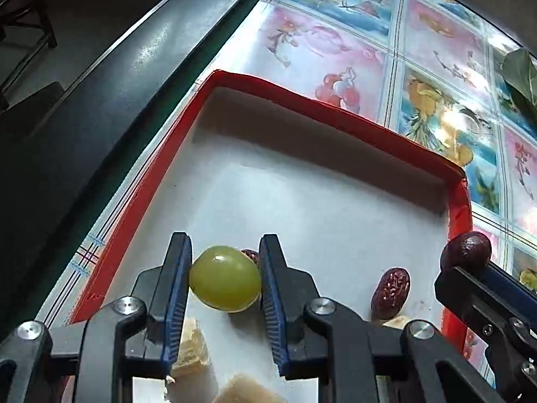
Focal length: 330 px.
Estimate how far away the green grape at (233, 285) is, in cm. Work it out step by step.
Physical span ≈ 2.5 cm
Endpoints: (198, 257), (253, 302)
Span in pixels = sqrt((253 - 198)^2 + (302 - 257)^2) = 71 px
Distance from the camera = focal length * physical span / span in pixels = 330 * 2.5 / 71 = 11.6 cm
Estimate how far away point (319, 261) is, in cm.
18.6
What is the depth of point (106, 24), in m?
1.42
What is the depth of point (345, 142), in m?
0.22
